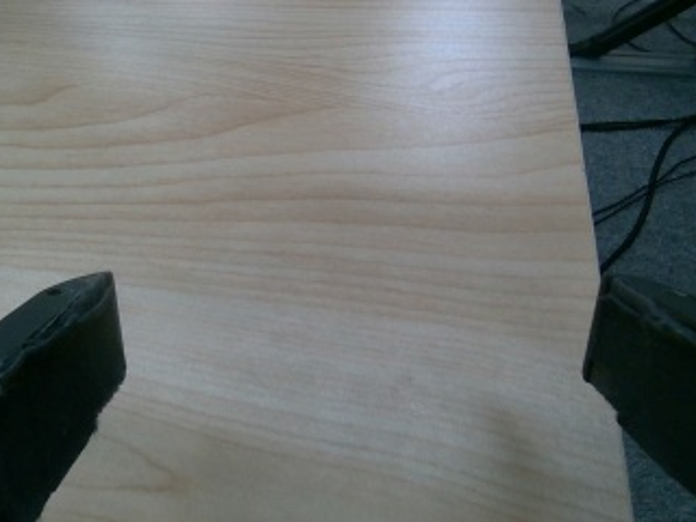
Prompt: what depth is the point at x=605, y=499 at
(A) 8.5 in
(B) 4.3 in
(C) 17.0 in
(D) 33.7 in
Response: (B)

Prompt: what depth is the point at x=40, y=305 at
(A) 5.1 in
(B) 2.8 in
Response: (B)

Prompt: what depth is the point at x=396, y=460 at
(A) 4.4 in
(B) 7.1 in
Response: (A)

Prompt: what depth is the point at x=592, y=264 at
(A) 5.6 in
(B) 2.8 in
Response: (A)

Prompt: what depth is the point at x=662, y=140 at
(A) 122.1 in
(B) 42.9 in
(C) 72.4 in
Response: (B)

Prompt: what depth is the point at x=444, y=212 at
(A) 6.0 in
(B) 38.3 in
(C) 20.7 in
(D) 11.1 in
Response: (A)

